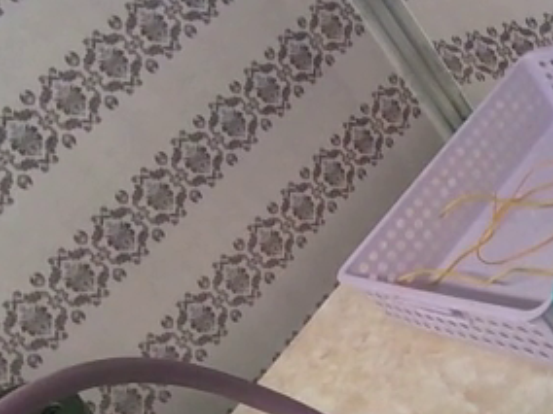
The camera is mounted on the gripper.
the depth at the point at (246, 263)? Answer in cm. 88.5 centimeters
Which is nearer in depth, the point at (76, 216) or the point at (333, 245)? the point at (76, 216)
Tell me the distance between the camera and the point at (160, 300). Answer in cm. 83.8 centimeters
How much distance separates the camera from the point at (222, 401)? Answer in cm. 87.2 centimeters
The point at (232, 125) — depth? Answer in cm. 87.4 centimeters
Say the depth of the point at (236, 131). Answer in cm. 87.6 centimeters
